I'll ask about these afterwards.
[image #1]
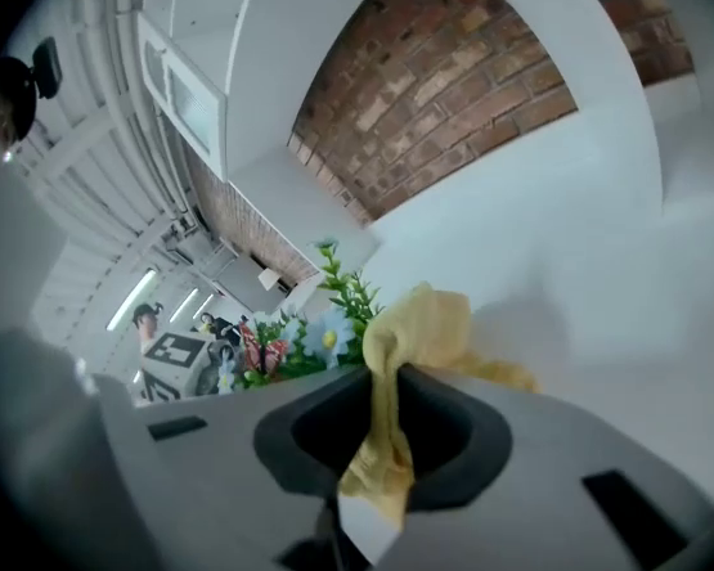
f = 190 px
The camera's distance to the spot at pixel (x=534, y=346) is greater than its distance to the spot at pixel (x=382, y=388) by three centimetres.
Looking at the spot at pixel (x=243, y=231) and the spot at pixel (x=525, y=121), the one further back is the spot at pixel (x=243, y=231).
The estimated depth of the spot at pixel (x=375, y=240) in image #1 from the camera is seventy-three centimetres.
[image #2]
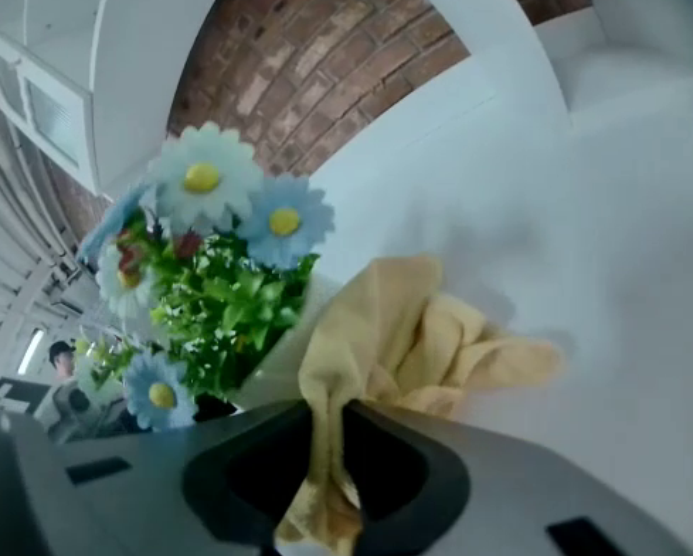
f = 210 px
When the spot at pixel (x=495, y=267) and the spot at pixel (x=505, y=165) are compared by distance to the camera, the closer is the spot at pixel (x=495, y=267).
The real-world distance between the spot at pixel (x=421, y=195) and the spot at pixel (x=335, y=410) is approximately twenty-nine centimetres.
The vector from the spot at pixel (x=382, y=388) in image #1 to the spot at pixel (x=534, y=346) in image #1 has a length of fifteen centimetres.
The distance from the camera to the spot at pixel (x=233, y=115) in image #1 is thirty centimetres.
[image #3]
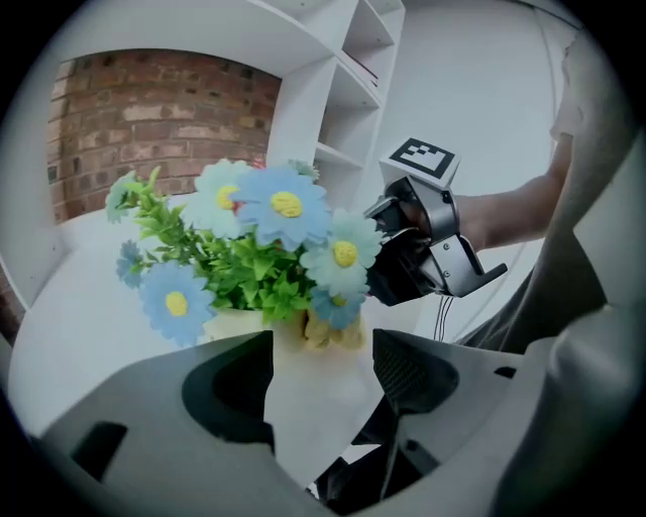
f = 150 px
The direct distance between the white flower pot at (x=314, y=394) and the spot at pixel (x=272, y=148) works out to sixty-one centimetres.
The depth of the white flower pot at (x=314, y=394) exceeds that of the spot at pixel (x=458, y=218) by three centimetres.
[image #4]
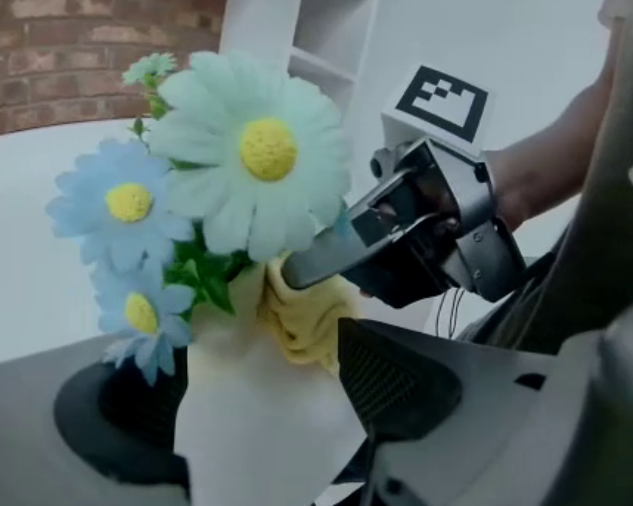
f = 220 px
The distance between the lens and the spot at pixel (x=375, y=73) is forty-six centimetres.
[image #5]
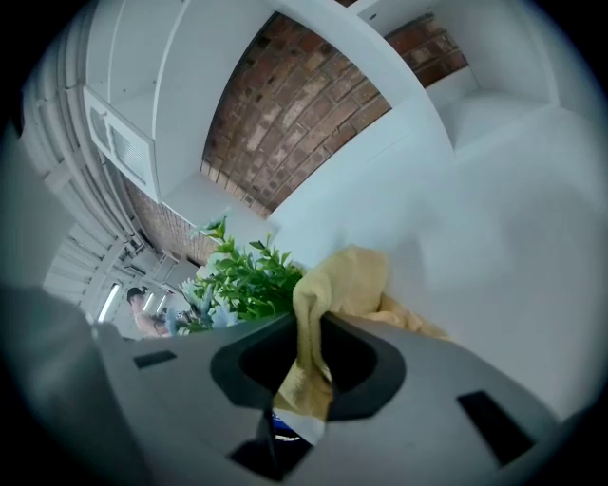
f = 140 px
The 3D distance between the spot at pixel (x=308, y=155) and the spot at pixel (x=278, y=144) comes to twelve centimetres.
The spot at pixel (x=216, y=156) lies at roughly fifty-six centimetres from the camera.
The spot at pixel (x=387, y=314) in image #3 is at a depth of twenty-four centimetres.
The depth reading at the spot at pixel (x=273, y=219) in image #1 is fifty-six centimetres.
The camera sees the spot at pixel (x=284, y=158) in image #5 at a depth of fifty-three centimetres.
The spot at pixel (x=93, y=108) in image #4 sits twenty-seven centimetres from the camera.
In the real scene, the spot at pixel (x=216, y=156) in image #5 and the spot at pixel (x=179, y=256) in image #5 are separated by two hundred sixty-eight centimetres, point to point.
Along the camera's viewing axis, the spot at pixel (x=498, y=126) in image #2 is twenty-four centimetres out.
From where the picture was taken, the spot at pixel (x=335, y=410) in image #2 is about nine centimetres away.
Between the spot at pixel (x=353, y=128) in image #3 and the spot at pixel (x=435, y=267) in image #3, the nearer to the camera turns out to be the spot at pixel (x=435, y=267) in image #3.
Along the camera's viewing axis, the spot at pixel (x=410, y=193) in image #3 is twelve centimetres out.
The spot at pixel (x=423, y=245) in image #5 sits seventeen centimetres from the camera.
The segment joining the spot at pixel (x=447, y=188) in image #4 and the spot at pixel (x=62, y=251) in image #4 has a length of thirty-four centimetres.
